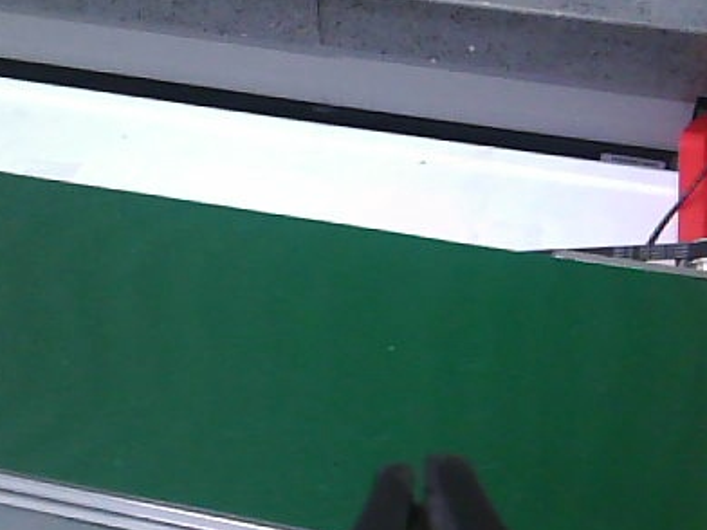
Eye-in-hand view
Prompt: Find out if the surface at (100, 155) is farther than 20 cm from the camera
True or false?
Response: true

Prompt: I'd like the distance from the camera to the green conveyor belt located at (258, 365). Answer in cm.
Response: 34.4 cm

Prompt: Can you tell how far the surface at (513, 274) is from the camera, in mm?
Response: 371 mm

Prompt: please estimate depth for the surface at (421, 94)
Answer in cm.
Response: 54.7 cm

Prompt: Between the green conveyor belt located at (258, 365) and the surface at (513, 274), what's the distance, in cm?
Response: 11.3 cm

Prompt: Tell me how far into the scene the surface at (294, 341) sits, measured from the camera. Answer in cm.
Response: 35.1 cm

